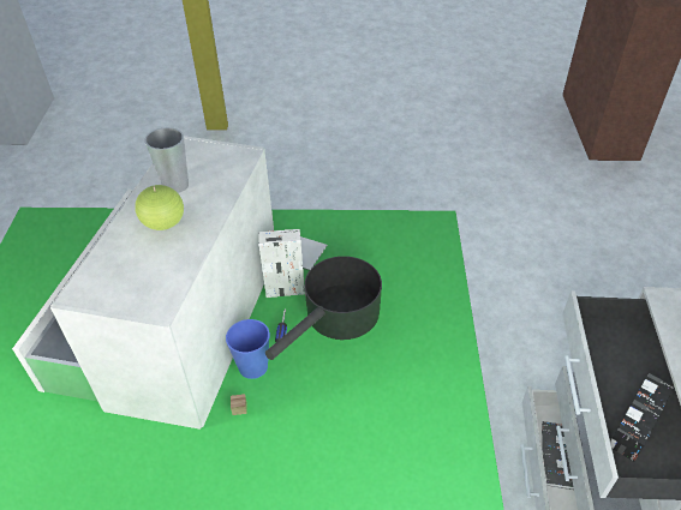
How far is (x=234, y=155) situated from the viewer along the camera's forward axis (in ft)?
4.607

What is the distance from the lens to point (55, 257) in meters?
1.644

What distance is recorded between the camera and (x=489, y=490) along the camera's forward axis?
119.4cm

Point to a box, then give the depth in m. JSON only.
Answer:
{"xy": [281, 262], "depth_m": 1.464}

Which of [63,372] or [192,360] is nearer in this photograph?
[192,360]

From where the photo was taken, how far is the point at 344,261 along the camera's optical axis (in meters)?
1.508

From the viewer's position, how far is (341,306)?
4.966ft

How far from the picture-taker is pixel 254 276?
1.485 meters

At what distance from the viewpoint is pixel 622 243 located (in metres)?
2.701

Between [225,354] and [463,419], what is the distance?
504mm

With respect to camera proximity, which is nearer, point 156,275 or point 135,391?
point 156,275

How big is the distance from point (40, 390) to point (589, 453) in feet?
4.817

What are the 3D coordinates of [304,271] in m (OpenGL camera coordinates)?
(-0.085, -0.041, -1.599)

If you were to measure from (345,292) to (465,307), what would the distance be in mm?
284

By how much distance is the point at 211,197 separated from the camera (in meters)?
1.308

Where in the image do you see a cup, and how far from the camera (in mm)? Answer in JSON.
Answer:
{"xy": [249, 341], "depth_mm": 1394}

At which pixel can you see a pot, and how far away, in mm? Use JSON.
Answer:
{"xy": [338, 294], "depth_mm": 1540}

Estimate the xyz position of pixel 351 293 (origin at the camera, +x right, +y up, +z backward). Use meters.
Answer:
(0.027, -0.090, -1.542)

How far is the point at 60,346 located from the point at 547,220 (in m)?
2.076

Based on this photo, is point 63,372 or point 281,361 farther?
point 281,361
